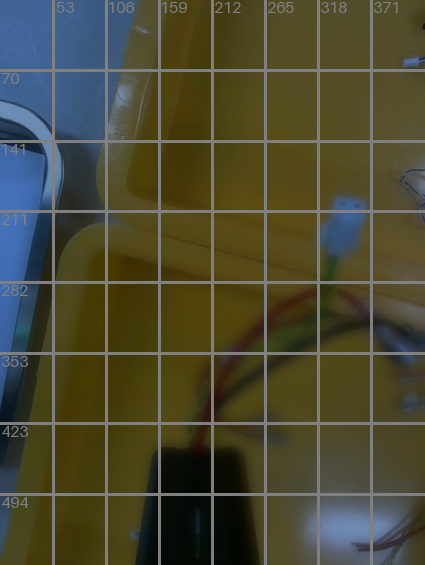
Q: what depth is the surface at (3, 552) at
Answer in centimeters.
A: 23.6 centimetres.
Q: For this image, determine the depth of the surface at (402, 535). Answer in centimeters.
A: 30.2 centimetres.
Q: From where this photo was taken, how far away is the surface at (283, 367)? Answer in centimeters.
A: 27.9 centimetres.
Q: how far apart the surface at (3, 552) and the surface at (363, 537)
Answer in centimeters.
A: 25.4 centimetres.
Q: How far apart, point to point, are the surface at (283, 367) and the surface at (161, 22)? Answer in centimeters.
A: 22.3 centimetres.
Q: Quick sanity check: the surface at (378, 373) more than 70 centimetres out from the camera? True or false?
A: False.
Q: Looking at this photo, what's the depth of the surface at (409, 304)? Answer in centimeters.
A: 20.6 centimetres.
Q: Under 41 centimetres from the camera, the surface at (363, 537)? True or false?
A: True.
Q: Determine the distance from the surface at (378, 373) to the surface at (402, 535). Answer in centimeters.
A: 13.1 centimetres.
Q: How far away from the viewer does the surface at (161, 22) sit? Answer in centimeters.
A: 18.1 centimetres.
